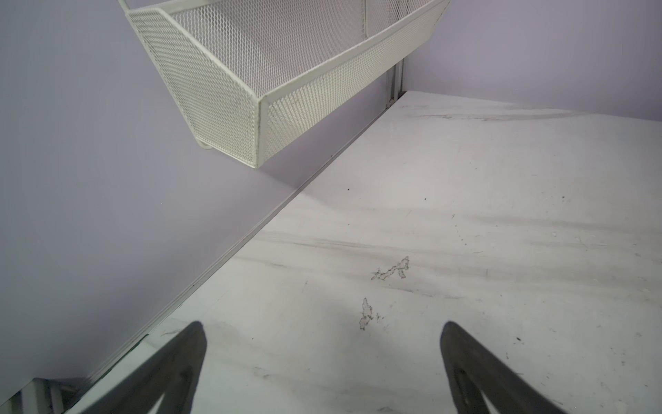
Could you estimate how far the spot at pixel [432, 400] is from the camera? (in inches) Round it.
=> 7 in
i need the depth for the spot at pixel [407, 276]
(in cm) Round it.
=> 25 cm
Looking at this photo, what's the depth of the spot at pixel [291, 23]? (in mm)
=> 277 mm
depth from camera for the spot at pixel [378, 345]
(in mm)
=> 207 mm
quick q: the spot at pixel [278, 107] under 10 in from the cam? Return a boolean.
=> true
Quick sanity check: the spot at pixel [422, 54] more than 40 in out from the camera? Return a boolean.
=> false
